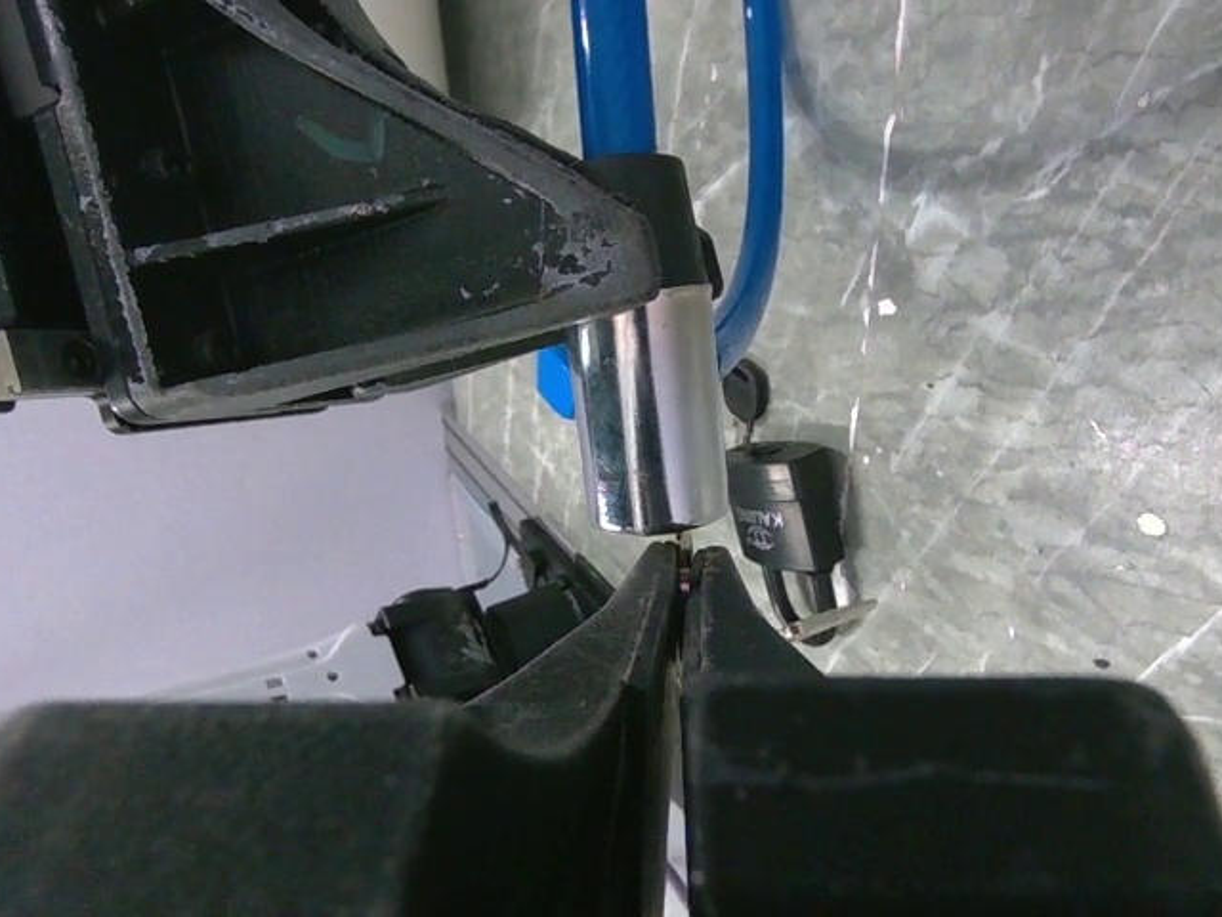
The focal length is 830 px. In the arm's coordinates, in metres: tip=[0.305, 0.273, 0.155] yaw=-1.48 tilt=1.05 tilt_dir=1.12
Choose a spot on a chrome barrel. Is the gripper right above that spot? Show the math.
Chrome barrel: pixel (642, 409)
Where the gripper would land: (1146, 408)
Offset right in the image ≈ 0.001 m
Offset up in the image ≈ 0.030 m
Image right, in the arm's axes = (cos(yaw), sin(yaw)) = (cos(-1.48), sin(-1.48)) = (0.091, -0.996)
Image up, in the arm's axes = (-sin(yaw), cos(yaw)) = (0.996, 0.091)
Move = offset right × image right + offset up × image up = 0.001 × (0.091, -0.996) + 0.030 × (0.996, 0.091) = (0.030, 0.002) m
Goal = tip + move = (0.305, 0.273) + (0.030, 0.002) = (0.335, 0.275) m
Distance to move = √(0.030² + 0.002²) = 0.030 m
Lined up (within 0.02 m)? 0.030 ≥ 0.02, so no
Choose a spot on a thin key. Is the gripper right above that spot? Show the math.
Thin key: pixel (680, 551)
Where the gripper would land: (1146, 408)
Offset right in the image ≈ 0.009 m, ignoring height (the point only appears left of the landing spot because of the viewpoint)
Offset up in the image ≈ 0.008 m, ignoring height (the point only appears below the landing spot because of the viewpoint)
Image right, in the arm's axes = (cos(yaw), sin(yaw)) = (cos(-1.48), sin(-1.48)) = (0.091, -0.996)
Image up, in the arm's axes = (-sin(yaw), cos(yaw)) = (0.996, 0.091)
Move = offset right × image right + offset up × image up = 0.009 × (0.091, -0.996) + 0.008 × (0.996, 0.091) = (0.009, -0.008) m
Goal = tip + move = (0.305, 0.273) + (0.009, -0.008) = (0.314, 0.265) m
Distance to move = √(0.009² + (-0.008)²) = 0.012 m
Lined up (within 0.02 m)? 0.012 < 0.02, so yes
